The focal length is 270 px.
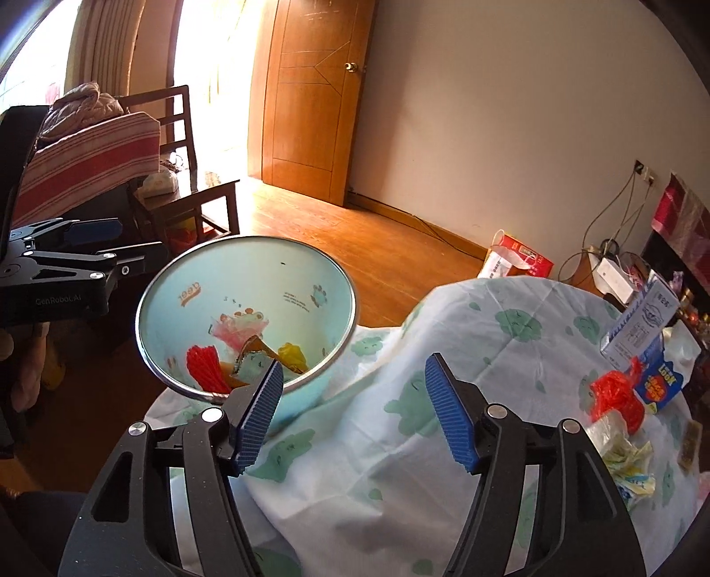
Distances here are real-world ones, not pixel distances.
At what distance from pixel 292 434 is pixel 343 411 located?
0.05 metres

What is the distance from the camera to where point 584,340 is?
251mm

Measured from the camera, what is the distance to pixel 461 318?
0.24m

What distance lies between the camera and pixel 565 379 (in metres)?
0.20

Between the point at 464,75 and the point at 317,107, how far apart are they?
37.49 inches

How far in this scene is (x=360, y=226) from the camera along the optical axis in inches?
66.07

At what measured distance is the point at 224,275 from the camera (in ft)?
1.09

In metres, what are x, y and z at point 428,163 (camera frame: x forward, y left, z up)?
(1.490, -0.468, 0.778)

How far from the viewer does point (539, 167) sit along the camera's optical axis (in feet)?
3.72

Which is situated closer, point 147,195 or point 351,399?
point 351,399

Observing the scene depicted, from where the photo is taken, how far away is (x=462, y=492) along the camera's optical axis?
0.406 feet

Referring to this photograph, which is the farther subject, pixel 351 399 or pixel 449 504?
pixel 351 399

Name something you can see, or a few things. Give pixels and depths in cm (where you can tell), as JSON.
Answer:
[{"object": "blue box", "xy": [661, 381]}, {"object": "red mesh net", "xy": [204, 363]}, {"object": "orange snack wrapper", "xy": [257, 355]}, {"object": "pale blue cartoon-print bin", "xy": [249, 275], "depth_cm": 35.2}, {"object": "red bag", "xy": [617, 394]}, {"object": "milk carton", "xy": [643, 323]}]

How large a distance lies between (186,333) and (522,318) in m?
0.40

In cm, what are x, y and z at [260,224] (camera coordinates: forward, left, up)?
(155.5, 54.8, 40.3)

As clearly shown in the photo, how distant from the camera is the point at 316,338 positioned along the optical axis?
36.8cm

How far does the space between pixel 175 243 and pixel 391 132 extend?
139.7 cm
